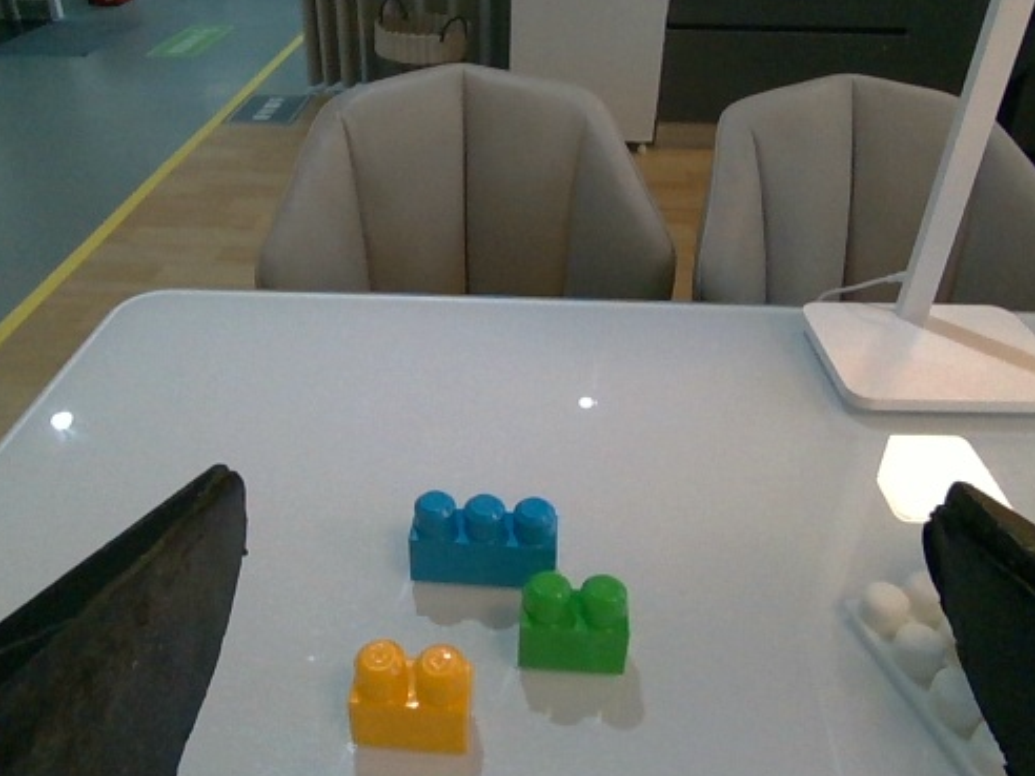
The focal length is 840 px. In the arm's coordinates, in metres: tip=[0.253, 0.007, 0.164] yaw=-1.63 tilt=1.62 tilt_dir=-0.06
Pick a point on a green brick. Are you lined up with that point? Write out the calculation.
Green brick: pixel (573, 621)
Spot straight below the gripper: below the picture
Offset right in the picture ≈ 0.034 m
Offset up in the picture ≈ 0.264 m
Picture right, in the arm's axes = (cos(yaw), sin(yaw)) = (cos(-1.63), sin(-1.63)) = (-0.059, -0.998)
Picture up, in the arm's axes = (-sin(yaw), cos(yaw)) = (0.998, -0.059)
Move = offset right · picture right + offset up · picture up = 0.034 · (-0.059, -0.998) + 0.264 · (0.998, -0.059) = (0.261, -0.050) m
Target = tip + move = (0.253, 0.007) + (0.261, -0.050) = (0.514, -0.043) m
Distance to move = √(0.261² + (-0.050)²) = 0.266 m
Lined up (within 0.02 m)? 0.266 ≥ 0.02, so no
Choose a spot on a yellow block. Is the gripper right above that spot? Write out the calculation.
Yellow block: pixel (409, 695)
Spot straight below the gripper: below the picture
Offset right in the picture ≈ -0.053 m
Offset up in the picture ≈ 0.213 m
Picture right, in the arm's axes = (cos(yaw), sin(yaw)) = (cos(-1.63), sin(-1.63)) = (-0.059, -0.998)
Picture up, in the arm's axes = (-sin(yaw), cos(yaw)) = (0.998, -0.059)
Move = offset right · picture right + offset up · picture up = -0.053 · (-0.059, -0.998) + 0.213 · (0.998, -0.059) = (0.216, 0.040) m
Target = tip + move = (0.253, 0.007) + (0.216, 0.040) = (0.469, 0.047) m
Distance to move = √(0.216² + 0.040²) = 0.220 m
Lined up (within 0.02 m)? 0.220 ≥ 0.02, so no
